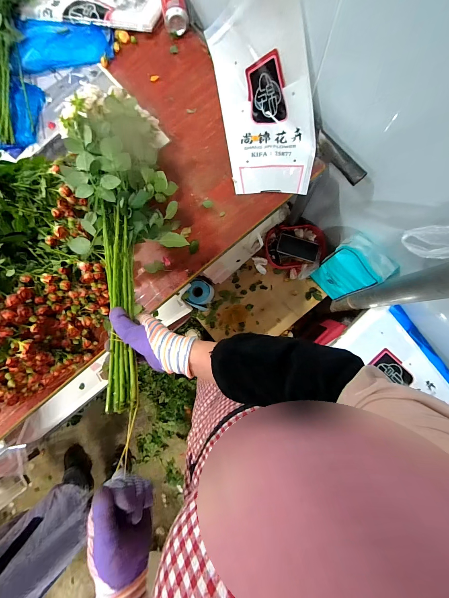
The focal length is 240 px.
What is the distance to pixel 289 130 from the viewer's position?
56.5 centimetres

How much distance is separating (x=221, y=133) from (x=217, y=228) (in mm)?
245

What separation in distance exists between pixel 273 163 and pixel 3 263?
0.610 metres

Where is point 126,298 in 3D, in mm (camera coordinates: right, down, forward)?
(-153, -1, 379)

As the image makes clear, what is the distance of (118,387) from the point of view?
1.037 ft

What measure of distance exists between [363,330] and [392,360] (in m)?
0.109

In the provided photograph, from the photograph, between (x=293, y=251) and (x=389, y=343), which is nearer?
(x=389, y=343)

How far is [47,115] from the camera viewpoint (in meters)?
0.628

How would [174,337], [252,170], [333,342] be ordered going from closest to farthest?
[174,337] → [252,170] → [333,342]

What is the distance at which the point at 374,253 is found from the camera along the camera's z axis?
0.616 meters

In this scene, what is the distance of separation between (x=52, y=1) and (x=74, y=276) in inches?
28.73

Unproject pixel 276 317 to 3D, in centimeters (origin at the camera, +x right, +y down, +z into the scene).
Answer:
(20.3, 7.2, 95.5)

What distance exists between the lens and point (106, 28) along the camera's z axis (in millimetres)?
592

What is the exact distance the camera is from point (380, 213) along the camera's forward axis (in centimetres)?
56.5

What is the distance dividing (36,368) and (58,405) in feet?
2.033

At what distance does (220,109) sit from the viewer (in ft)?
1.980

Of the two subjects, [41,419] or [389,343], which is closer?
[389,343]

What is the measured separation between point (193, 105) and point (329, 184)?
0.406 meters

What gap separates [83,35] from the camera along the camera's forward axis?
0.587 m

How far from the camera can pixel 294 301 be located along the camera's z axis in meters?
0.937

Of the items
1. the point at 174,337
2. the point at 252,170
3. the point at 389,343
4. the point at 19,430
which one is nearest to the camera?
the point at 174,337

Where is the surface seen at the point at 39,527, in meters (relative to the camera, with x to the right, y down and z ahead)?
(-0.529, 0.652, 0.708)

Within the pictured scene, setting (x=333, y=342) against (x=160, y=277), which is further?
(x=333, y=342)
